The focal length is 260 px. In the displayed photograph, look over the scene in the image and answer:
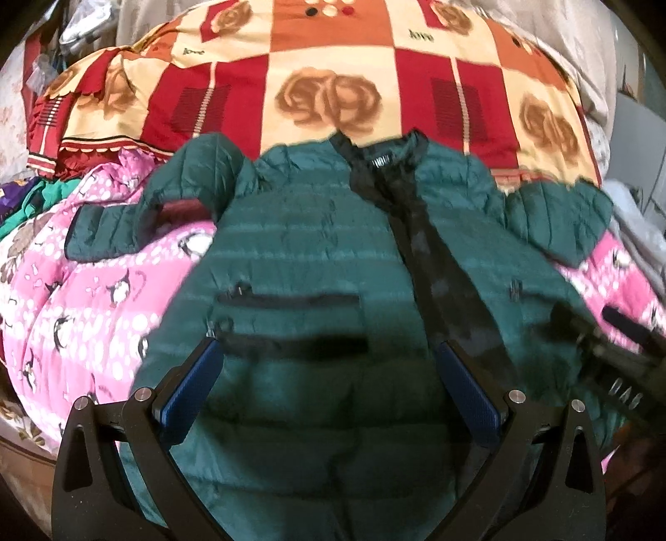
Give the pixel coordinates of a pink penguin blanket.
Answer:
(83,316)

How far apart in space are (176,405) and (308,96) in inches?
20.41

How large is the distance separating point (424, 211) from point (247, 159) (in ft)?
0.879

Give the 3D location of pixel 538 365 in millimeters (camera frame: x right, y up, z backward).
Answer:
(164, -72, -142)

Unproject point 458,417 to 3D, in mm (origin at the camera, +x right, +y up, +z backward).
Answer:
(73, -82, -116)

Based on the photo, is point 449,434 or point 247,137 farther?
point 247,137

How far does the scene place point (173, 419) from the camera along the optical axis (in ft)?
0.206

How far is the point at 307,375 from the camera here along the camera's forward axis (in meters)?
0.144

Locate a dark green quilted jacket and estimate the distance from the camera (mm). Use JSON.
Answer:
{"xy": [300, 258], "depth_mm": 227}

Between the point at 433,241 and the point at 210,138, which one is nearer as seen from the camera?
the point at 433,241

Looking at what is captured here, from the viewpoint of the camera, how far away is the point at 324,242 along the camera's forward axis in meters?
0.243

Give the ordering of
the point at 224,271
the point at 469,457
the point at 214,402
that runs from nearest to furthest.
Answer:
the point at 469,457 → the point at 214,402 → the point at 224,271

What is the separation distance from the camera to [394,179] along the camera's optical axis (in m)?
0.402

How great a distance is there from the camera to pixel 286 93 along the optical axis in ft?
1.353

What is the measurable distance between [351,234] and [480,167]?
1.110 feet

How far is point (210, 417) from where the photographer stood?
12.3 cm

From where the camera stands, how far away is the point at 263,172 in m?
0.404

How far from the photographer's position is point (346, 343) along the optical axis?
0.161m

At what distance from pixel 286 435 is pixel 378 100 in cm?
51.6
